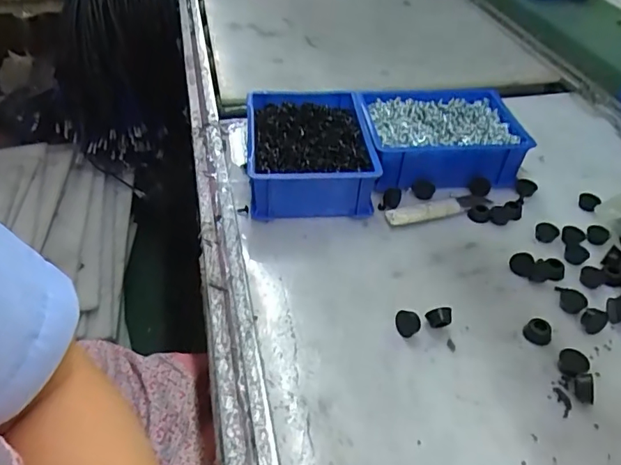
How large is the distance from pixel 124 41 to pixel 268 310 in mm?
814

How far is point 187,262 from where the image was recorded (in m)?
1.339

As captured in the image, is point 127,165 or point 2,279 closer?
point 2,279

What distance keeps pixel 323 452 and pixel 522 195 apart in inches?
16.08

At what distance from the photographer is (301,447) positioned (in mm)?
393

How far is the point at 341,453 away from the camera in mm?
393

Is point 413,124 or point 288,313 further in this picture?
point 413,124

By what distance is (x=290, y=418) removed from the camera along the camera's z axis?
409mm

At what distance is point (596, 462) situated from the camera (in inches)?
15.45

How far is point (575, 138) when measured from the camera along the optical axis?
74.6 cm

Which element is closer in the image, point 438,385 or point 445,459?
point 445,459

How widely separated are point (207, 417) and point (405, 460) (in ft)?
0.811

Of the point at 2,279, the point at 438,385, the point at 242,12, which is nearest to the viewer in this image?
the point at 2,279

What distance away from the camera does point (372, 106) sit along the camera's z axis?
65.6 centimetres

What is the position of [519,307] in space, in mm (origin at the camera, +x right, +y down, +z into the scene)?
(204, 73, 502)

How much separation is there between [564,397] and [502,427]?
0.213ft

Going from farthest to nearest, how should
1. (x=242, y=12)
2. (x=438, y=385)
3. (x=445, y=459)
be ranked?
(x=242, y=12) → (x=438, y=385) → (x=445, y=459)

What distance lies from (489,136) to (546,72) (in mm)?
360

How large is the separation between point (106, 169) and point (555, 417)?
3.532 feet

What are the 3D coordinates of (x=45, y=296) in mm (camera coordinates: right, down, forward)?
(-147, 36, 286)

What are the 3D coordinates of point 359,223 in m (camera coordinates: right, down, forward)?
(0.055, -0.010, 0.583)

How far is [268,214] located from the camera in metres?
0.575

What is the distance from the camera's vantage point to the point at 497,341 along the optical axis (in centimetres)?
47.2
